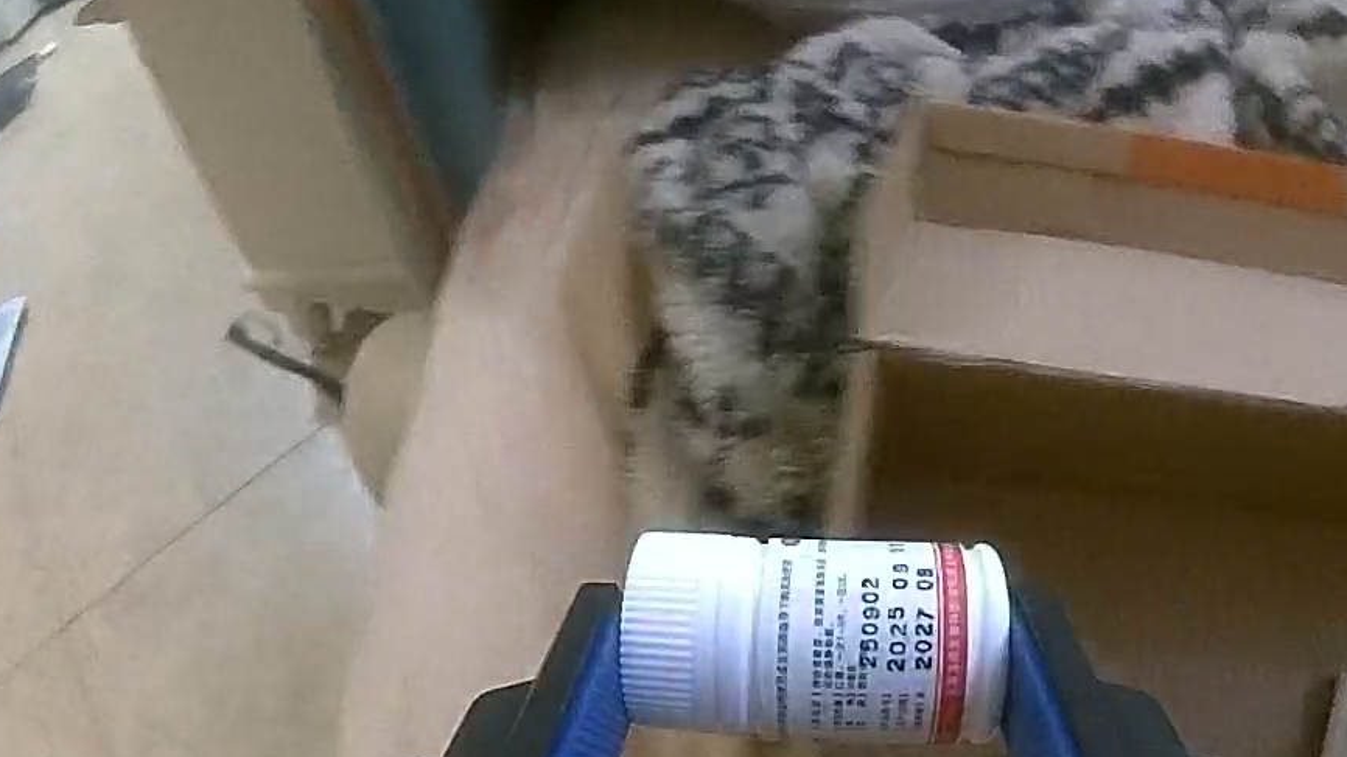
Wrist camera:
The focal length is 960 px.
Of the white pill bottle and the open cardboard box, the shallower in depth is the white pill bottle.
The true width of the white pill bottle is 24 mm.
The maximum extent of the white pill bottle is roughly 46 mm.
